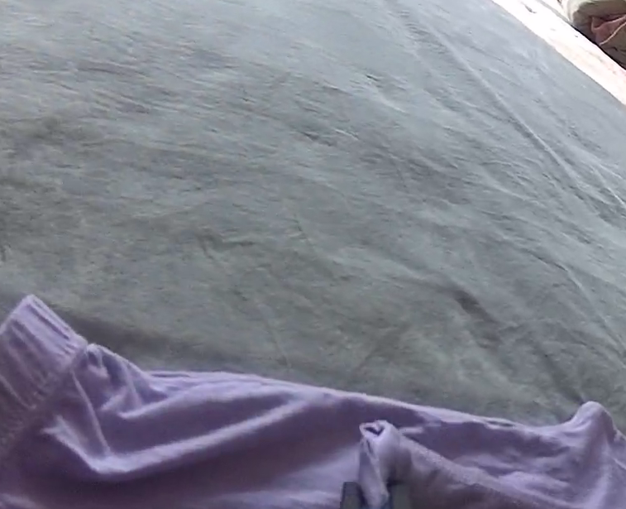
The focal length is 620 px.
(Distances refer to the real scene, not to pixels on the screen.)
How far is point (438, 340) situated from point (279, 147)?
13.7 centimetres

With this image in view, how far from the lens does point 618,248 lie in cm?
42.0

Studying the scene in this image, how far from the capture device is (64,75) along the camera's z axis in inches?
12.33

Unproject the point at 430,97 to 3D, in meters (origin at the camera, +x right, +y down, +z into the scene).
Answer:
(0.090, -0.126, 0.473)

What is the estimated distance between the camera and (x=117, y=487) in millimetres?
154

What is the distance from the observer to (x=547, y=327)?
0.305 metres

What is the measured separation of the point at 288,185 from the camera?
309 millimetres

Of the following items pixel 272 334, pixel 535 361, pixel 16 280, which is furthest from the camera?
pixel 535 361

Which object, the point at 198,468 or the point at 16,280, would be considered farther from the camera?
the point at 16,280

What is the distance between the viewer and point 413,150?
1.281 feet

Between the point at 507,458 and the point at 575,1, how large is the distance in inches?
42.57

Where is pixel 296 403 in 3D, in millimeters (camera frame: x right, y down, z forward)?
(-6, 47, 194)

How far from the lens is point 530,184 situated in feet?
1.390

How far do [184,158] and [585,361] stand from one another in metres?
0.228

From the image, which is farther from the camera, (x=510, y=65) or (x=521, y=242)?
(x=510, y=65)

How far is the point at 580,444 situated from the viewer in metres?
0.238

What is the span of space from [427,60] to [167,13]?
0.239 m

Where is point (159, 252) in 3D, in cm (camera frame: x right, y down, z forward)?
(-6.2, -0.2, 24.5)

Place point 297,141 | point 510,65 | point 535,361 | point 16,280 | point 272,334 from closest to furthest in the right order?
point 16,280
point 272,334
point 535,361
point 297,141
point 510,65

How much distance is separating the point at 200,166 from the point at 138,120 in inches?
1.83

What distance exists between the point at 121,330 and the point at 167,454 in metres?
0.058

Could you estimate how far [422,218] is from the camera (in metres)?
0.340

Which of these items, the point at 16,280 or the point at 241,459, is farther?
the point at 16,280
